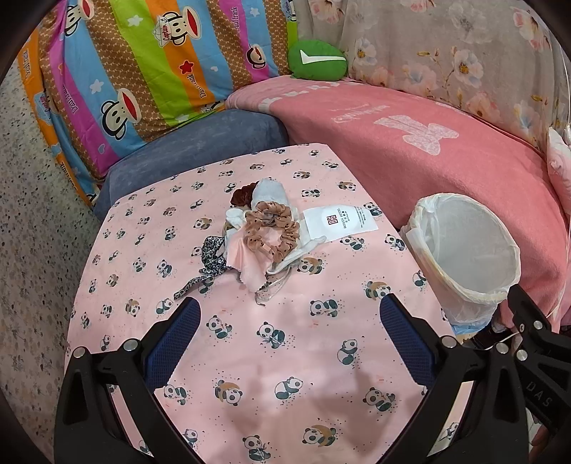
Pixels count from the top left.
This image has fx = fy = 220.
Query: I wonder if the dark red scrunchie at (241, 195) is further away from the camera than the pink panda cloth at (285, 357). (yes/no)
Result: Yes
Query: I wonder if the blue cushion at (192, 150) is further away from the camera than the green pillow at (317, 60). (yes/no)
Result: No
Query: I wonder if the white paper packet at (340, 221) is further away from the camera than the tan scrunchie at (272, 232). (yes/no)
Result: Yes
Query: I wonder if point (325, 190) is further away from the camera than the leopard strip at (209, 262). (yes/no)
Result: Yes
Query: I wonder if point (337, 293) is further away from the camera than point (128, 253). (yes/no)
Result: No
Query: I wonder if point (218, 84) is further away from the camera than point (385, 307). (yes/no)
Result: Yes
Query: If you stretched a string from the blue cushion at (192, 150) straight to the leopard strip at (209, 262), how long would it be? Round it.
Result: 53cm
